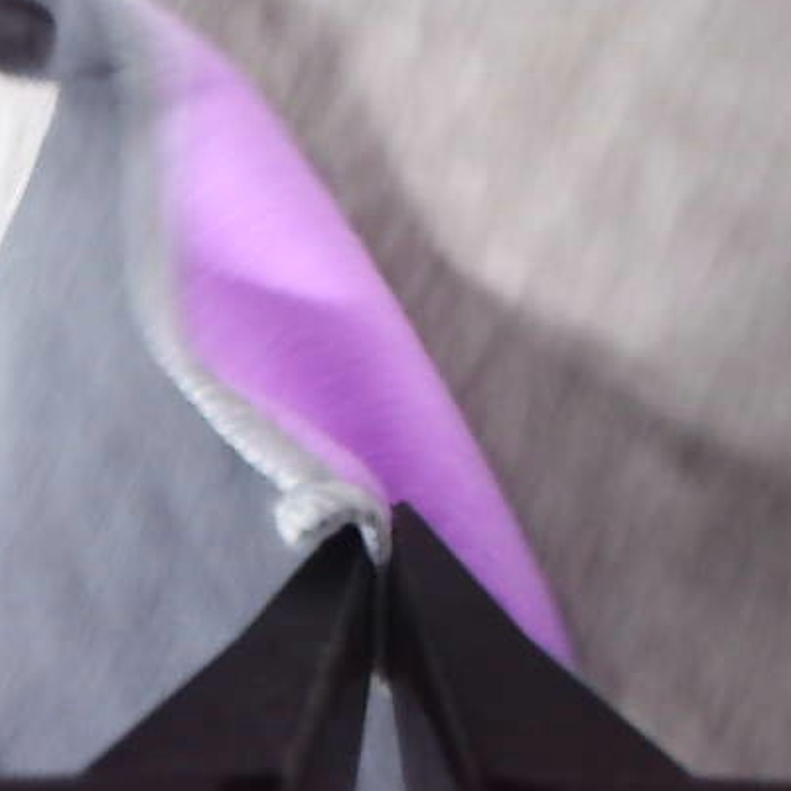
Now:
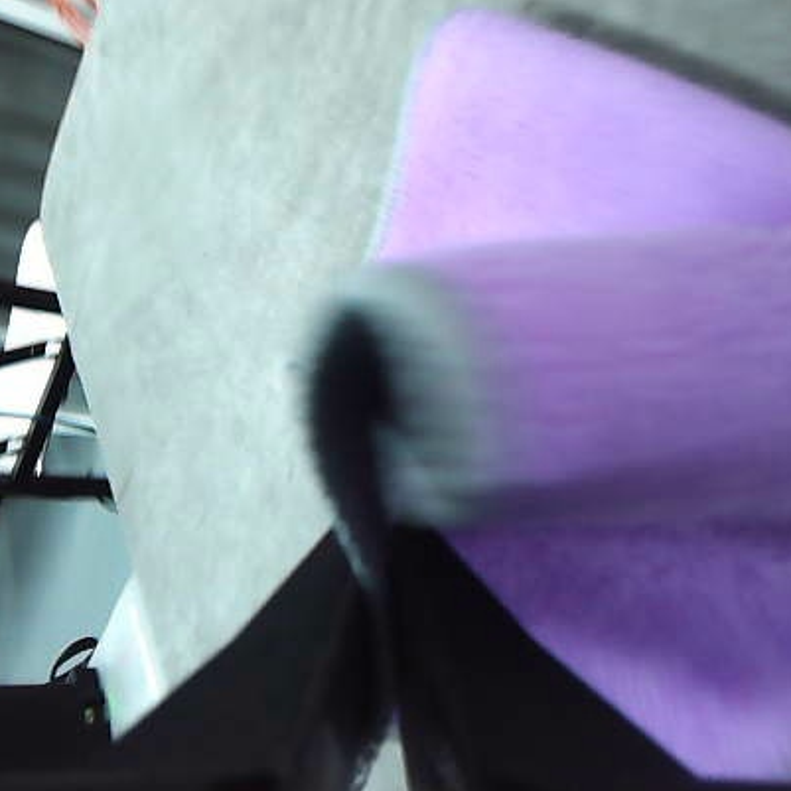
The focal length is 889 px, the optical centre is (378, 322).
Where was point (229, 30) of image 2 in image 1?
out of view
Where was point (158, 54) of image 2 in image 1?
out of view
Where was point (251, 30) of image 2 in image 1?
out of view
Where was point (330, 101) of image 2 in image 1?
out of view
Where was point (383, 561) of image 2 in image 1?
on the gripper
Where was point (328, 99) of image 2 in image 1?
out of view
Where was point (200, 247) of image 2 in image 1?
out of view
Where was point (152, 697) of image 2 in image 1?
out of view
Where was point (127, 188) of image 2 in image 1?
out of view
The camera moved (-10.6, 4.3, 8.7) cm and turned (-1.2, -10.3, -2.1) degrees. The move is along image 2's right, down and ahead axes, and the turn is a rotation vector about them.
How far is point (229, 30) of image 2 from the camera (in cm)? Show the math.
In image 1: out of view, so can't triangulate
Estimated depth ≈ 39.7 cm
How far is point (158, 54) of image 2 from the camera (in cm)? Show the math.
In image 1: out of view, so can't triangulate
Estimated depth ≈ 47.2 cm
